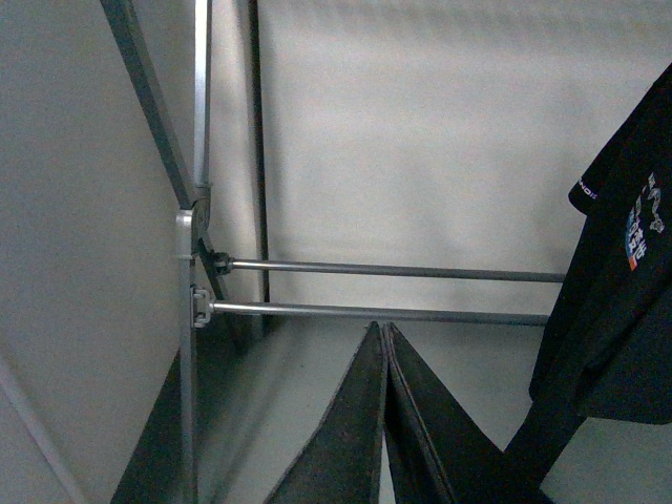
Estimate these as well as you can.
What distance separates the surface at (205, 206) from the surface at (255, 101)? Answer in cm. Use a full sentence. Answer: The estimated distance from the surface at (255, 101) to the surface at (205, 206) is 47.4 cm.
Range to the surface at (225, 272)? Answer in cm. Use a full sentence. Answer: Measured from the camera, the surface at (225, 272) is 108.0 cm away.
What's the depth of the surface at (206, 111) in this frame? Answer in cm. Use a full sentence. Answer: The camera sees the surface at (206, 111) at a depth of 90.3 cm.
